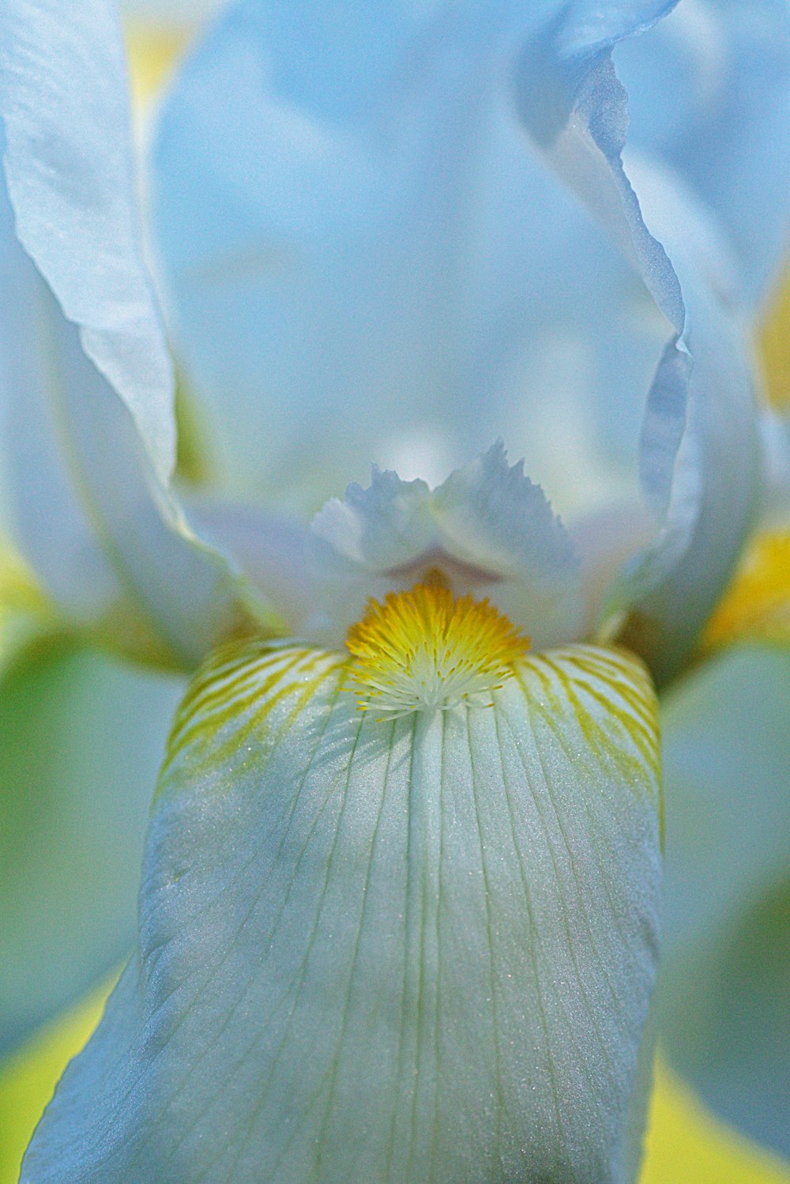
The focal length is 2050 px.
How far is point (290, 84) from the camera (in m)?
0.19
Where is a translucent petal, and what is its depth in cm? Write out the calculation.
Location: (452, 544)
Edges: (312, 540), (577, 556)
Size in pixels = √((577 - 312)² + (556 - 540)²) = 265 px
Actual size ≈ 1.9 cm
Depth = focal length · actual size / size in pixels = 2050 · 1.9 / 265 = 14.7 cm
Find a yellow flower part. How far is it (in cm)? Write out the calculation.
Location: (430, 651)
Edges: (352, 665), (528, 639)
Size in pixels = √((528 - 352)² + (665 - 639)²) = 178 px
Actual size ≈ 1.3 cm
Depth = focal length · actual size / size in pixels = 2050 · 1.3 / 178 = 15.0 cm
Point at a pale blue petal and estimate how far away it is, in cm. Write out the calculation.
Location: (699, 316)
Edges: (581, 4), (685, 653)
Size in pixels = √((685 - 581)² + (653 - 4)²) = 657 px
Actual size ≈ 5.1 cm
Depth = focal length · actual size / size in pixels = 2050 · 5.1 / 657 = 15.9 cm
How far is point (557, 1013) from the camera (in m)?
0.14
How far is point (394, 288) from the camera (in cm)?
19.4
